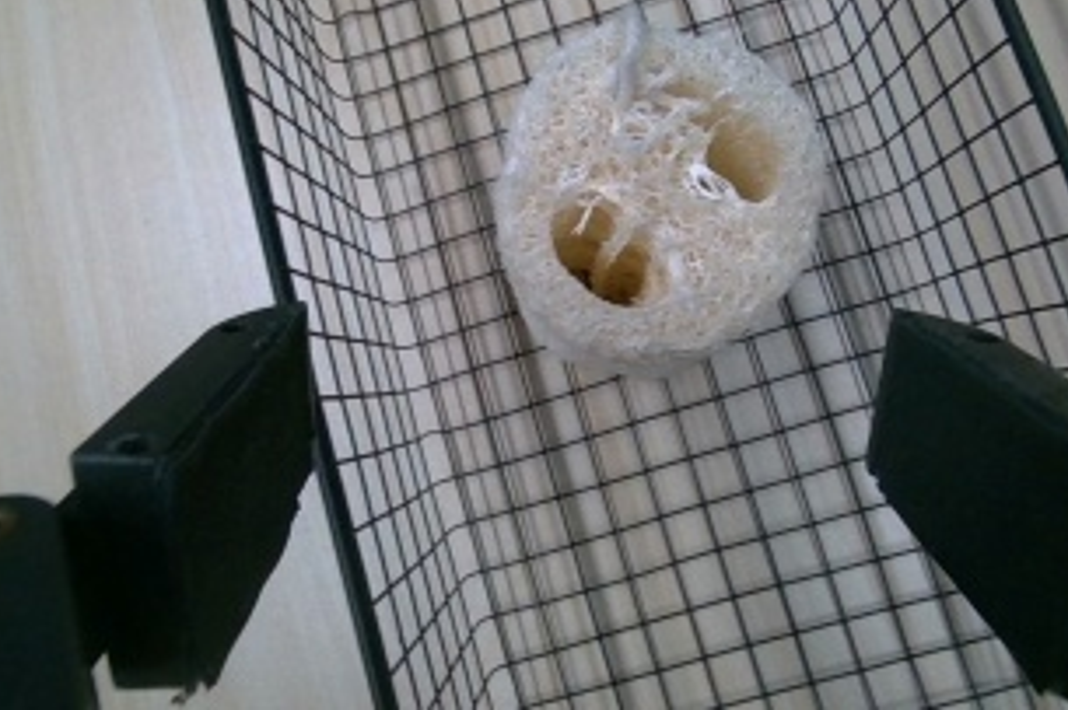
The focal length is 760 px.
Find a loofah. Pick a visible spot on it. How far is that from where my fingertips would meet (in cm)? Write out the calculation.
Where the fingertips would meet: pixel (577, 334), depth ~ 11.2 cm
Loofah: pixel (660, 183), depth ~ 13.8 cm
Ahead = object depth - fingertip depth = 13.8 - 11.2 = 2.6 cm
Right of the fingertips ~ 1.7 cm
Down from the fingertips ~ -2.6 cm
Straight-line distance = sqrt(ahead**2 + right**2 + down**2) = sqrt(2.6**2 + 1.7**2 + (-2.6)**2) = 4.1 cm
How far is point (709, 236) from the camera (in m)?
0.139
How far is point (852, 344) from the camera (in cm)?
20.9
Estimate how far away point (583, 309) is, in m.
0.139
